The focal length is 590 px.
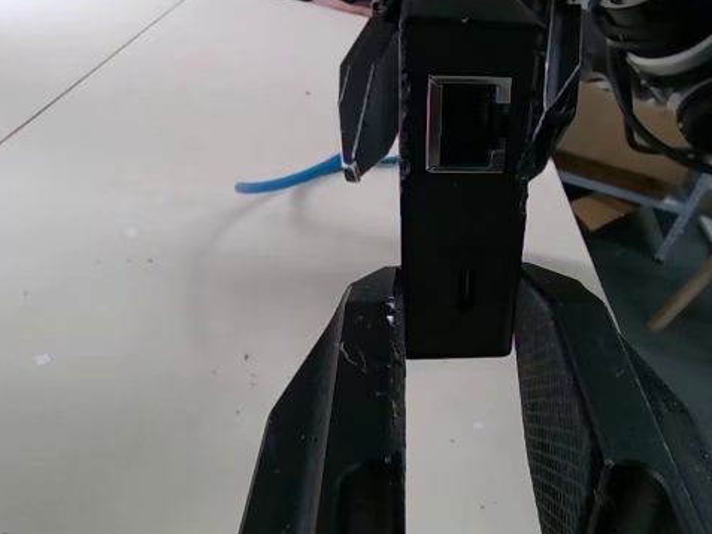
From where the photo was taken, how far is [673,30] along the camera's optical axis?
0.255 metres

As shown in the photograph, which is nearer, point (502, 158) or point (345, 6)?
point (502, 158)

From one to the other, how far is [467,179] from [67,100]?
38.5 cm

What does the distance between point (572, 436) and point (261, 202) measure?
30.6cm

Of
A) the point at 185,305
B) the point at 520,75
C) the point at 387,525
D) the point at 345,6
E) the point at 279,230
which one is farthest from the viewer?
the point at 345,6

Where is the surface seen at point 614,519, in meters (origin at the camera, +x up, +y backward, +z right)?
(-0.027, -0.060, 0.027)

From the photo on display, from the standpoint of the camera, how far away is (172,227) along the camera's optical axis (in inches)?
12.64

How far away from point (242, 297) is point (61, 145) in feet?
0.541

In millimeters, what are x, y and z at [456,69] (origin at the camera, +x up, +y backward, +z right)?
(30, -86, 15)

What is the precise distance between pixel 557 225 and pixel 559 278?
328mm

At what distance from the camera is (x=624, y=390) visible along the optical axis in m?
0.064

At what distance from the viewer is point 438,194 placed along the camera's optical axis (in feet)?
0.304

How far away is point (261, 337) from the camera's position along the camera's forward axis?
0.892ft

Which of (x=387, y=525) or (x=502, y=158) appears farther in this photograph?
(x=502, y=158)

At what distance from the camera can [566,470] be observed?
66 millimetres

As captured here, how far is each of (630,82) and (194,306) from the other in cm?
25.4

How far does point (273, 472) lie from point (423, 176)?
0.050 metres

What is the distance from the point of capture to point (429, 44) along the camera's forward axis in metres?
0.086

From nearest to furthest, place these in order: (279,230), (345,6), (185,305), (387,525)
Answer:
1. (387,525)
2. (185,305)
3. (279,230)
4. (345,6)

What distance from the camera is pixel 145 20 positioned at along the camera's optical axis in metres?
0.534

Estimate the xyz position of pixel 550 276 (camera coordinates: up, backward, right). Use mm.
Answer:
(-2, -92, 31)

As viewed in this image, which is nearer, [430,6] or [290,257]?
[430,6]

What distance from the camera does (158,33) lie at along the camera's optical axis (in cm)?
51.7
